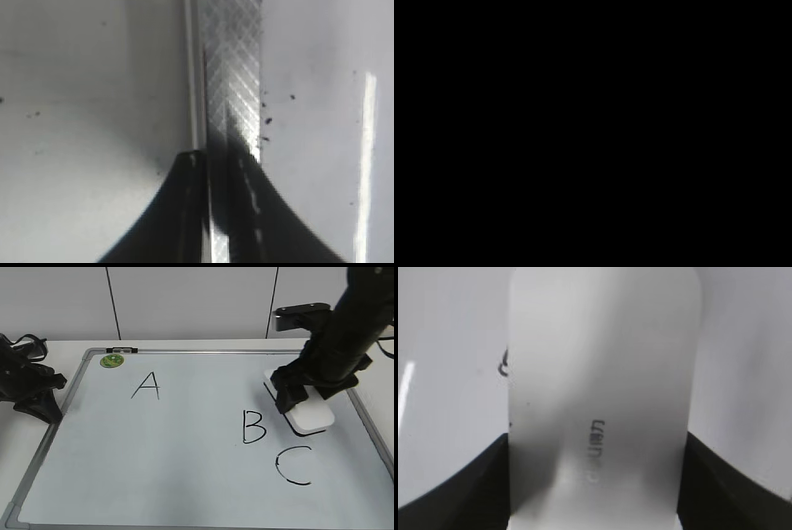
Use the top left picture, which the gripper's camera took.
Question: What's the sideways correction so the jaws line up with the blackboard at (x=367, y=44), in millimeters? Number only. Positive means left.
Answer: -44

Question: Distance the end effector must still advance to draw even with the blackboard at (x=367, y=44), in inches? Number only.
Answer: 1

